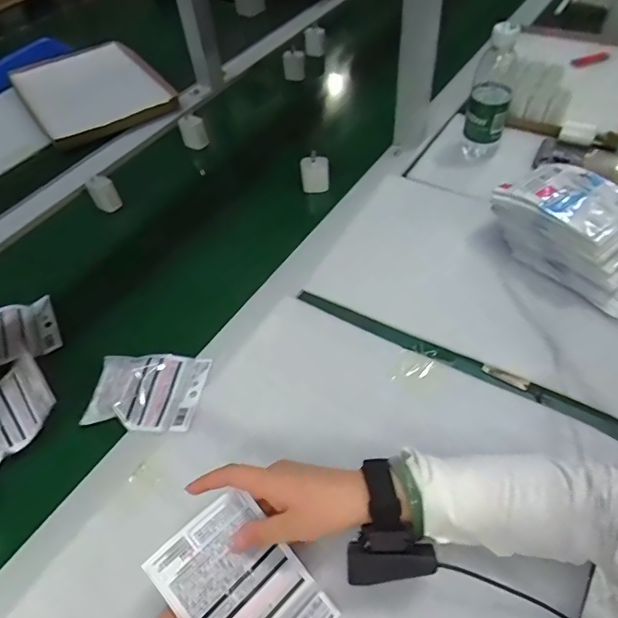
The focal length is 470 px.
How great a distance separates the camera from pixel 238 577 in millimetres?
388

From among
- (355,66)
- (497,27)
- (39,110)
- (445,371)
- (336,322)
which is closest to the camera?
(445,371)

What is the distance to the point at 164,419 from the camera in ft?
1.720

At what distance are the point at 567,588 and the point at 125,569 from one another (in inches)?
15.00

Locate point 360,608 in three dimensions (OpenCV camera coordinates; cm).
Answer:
(4.4, 25.2, 39.8)

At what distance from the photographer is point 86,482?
1.549ft

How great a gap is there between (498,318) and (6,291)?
0.764 metres

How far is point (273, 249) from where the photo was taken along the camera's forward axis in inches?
28.65

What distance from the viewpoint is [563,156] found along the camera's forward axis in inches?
30.36

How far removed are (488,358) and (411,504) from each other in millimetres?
391

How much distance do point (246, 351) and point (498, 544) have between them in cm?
32.2

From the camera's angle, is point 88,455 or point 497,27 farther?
point 497,27

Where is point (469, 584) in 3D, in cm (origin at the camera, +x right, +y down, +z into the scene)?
(13.3, 23.0, 39.5)

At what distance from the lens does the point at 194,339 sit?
79.4 centimetres

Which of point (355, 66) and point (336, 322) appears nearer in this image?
point (336, 322)

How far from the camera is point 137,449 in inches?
19.67

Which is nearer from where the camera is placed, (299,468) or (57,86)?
(299,468)

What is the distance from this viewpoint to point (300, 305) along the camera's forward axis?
23.58 inches

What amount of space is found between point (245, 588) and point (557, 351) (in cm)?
49.9

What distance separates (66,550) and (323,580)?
23.7 cm

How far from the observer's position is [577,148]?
30.25 inches

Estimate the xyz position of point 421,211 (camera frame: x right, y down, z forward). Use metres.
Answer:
(0.162, -0.141, 0.682)

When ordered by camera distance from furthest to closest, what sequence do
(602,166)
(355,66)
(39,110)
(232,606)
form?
(355,66) > (39,110) > (602,166) > (232,606)
